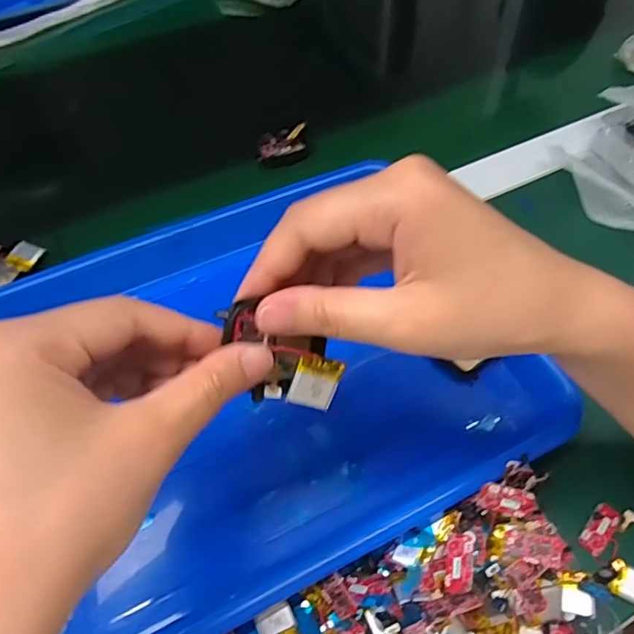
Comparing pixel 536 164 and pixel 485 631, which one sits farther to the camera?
pixel 536 164

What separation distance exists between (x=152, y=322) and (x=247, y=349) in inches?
1.30

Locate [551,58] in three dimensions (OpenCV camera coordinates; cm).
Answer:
(45.3, -49.4, 105.3)

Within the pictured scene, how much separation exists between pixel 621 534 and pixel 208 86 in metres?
1.95

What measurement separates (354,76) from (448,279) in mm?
1953

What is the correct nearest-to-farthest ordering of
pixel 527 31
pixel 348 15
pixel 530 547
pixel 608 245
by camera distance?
pixel 530 547, pixel 608 245, pixel 527 31, pixel 348 15

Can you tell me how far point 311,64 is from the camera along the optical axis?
6.423ft

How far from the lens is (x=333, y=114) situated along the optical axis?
6.692 ft

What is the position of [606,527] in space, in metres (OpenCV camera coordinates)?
(0.170, 0.123, 0.298)

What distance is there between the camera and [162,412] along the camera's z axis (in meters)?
0.17

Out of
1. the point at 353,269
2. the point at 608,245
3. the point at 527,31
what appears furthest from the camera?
the point at 527,31

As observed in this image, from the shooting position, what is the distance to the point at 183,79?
189.5cm

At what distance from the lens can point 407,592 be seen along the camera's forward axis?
0.871 feet

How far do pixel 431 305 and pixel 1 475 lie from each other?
134mm

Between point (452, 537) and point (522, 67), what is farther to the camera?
point (522, 67)

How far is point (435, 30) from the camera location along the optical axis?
173.5 centimetres

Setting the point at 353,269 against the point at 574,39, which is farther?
the point at 574,39

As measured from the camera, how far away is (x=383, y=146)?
2.07 m

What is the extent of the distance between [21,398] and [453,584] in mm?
220

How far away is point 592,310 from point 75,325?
17.2 cm

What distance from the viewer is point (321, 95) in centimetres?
201.0

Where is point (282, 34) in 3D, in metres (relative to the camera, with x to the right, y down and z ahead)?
(-0.106, -0.934, 1.914)

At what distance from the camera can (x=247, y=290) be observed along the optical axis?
0.675 feet
